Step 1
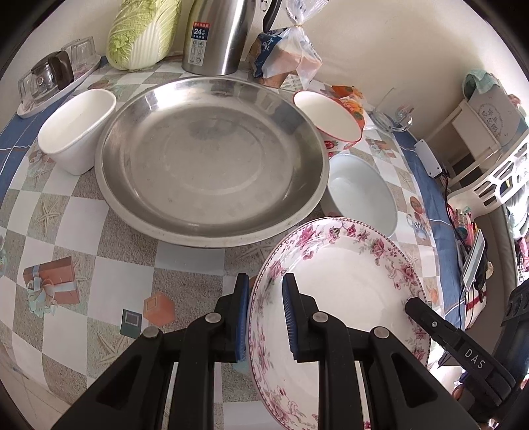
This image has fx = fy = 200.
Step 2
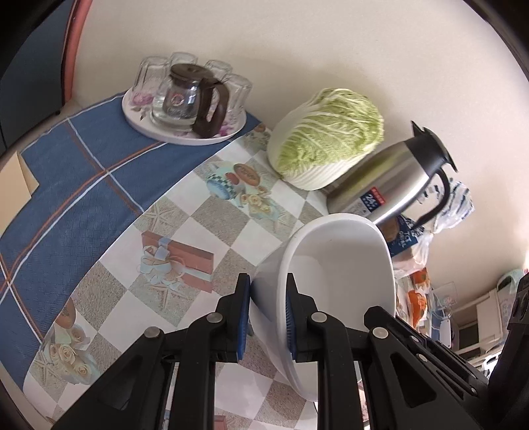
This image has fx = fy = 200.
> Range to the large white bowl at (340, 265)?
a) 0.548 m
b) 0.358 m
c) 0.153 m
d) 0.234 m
c
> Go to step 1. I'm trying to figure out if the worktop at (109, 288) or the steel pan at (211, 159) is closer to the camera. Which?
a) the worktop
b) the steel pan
a
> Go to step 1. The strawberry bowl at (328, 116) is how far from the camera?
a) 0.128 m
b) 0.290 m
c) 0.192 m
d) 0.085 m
b
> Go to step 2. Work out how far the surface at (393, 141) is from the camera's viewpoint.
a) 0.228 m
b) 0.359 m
b
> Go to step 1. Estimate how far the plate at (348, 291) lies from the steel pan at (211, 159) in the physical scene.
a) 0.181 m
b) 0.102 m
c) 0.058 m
a
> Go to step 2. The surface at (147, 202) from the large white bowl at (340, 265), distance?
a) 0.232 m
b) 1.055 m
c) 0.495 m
a
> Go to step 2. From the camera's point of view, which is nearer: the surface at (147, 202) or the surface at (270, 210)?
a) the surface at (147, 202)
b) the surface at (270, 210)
a
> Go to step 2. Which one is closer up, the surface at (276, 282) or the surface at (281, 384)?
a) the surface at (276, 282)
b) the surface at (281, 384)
a
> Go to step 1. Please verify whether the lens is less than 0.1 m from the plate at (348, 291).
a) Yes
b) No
b
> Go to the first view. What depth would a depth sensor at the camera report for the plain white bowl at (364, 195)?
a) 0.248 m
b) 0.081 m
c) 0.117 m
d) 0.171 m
a
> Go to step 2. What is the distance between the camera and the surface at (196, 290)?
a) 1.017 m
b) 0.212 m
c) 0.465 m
b
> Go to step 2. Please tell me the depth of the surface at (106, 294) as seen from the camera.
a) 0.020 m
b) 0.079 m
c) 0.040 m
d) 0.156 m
d
